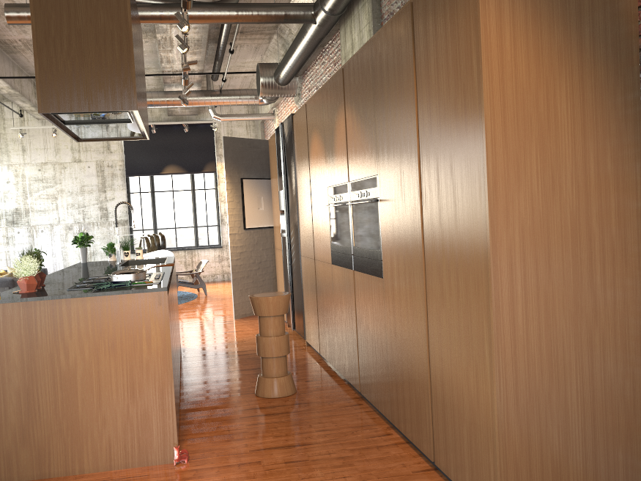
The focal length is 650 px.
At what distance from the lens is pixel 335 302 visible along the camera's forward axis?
6675 millimetres

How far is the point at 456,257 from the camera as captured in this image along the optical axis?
363cm

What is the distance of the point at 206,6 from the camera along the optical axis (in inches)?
324

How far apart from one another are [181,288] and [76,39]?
12814 millimetres

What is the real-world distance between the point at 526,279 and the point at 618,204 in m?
0.63

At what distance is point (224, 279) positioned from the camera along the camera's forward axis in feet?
60.1

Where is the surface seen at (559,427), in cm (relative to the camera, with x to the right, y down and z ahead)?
(122, 95, 335)

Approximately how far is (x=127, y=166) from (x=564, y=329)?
16.0m

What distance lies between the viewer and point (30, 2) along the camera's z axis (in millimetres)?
4358

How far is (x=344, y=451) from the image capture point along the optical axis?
15.3 feet

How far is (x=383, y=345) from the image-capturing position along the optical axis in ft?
16.7

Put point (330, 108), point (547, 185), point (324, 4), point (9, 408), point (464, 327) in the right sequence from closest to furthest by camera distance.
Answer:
1. point (547, 185)
2. point (464, 327)
3. point (9, 408)
4. point (330, 108)
5. point (324, 4)

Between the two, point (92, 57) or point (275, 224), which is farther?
point (275, 224)

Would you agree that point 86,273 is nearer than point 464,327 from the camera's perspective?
No

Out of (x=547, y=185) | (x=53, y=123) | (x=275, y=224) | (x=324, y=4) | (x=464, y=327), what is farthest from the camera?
(x=275, y=224)

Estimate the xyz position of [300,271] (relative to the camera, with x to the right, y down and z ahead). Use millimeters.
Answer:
(-260, 407, 8470)

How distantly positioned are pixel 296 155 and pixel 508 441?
561 cm

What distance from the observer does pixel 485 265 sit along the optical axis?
330 centimetres

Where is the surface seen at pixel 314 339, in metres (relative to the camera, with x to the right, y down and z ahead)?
(-0.07, 1.21, 7.90)

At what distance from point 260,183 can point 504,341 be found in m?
8.75

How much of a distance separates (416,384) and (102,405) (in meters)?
2.18

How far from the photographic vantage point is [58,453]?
174 inches

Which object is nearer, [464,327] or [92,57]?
[464,327]
